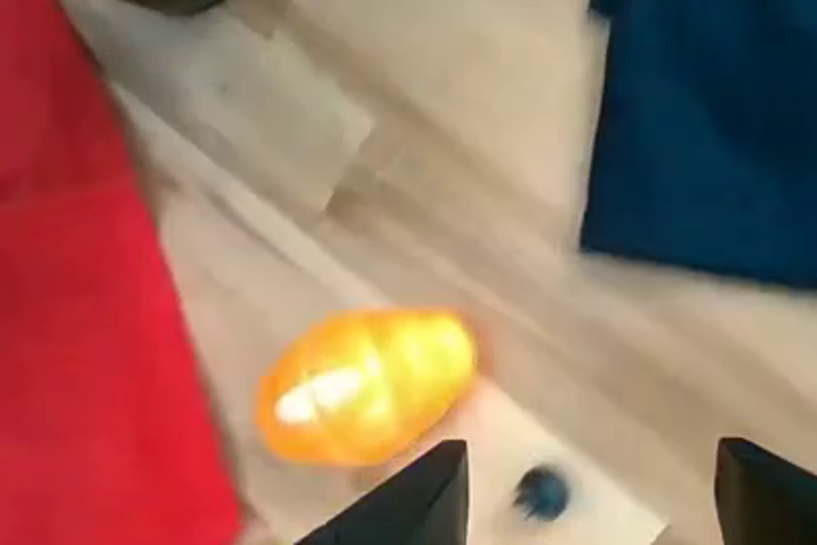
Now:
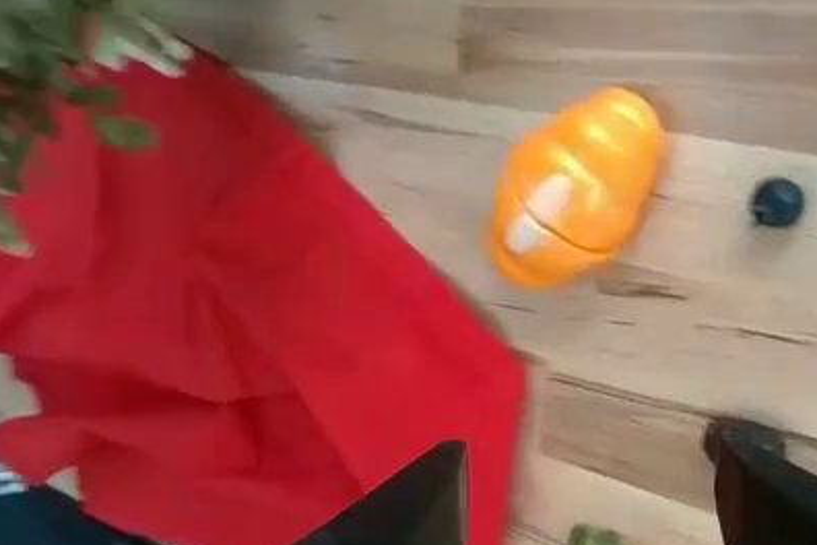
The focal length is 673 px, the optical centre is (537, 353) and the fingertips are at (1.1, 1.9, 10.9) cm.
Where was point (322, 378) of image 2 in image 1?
out of view
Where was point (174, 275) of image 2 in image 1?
out of view
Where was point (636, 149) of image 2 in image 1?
[440, 382]
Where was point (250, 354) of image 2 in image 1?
out of view
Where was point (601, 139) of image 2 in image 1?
[411, 356]
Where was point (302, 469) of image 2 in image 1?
out of view
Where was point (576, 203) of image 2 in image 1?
[360, 402]
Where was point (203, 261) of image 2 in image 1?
out of view
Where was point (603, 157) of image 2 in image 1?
[405, 374]
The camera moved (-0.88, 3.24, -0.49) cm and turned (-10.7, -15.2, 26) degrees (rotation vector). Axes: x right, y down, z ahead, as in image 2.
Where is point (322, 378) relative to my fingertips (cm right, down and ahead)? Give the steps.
Same point in image 1: out of view, so can't triangulate
Estimated depth ~ 24.7 cm
Right of the camera = (x - centre x) * depth / focal length = (322 - 537) * 24.7 / 673 = -7.9 cm
Down from the camera = (y - centre y) * depth / focal length = (378 - 353) * 24.7 / 673 = 0.9 cm
Offset = (right, down, depth) - fingertips = (-7.9, 0.9, 24.7) - (1.1, 1.9, 10.9) = (-9.0, -1.0, 13.8) cm
Between the fingers? no
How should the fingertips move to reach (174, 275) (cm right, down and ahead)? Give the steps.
Same point in image 1: out of view, so can't triangulate
Estimated depth ~ 30.4 cm
Right of the camera ~ -16.6 cm
Down from the camera ~ -3.6 cm
Offset = (right, down, depth) - fingertips = (-16.6, -3.6, 30.4) - (1.1, 1.9, 10.9) = (-17.7, -5.5, 19.5) cm
Between the fingers? no
